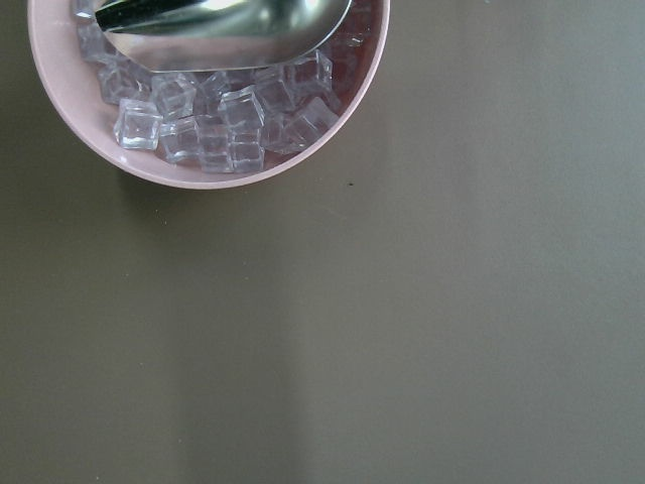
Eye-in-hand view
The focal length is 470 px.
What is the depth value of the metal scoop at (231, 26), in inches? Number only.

9.9

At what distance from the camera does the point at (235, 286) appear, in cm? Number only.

35.1

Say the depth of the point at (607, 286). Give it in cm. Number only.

33.6

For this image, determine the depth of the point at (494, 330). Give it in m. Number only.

0.341

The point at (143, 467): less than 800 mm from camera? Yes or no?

Yes.

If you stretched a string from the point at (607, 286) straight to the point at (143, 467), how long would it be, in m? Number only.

0.371

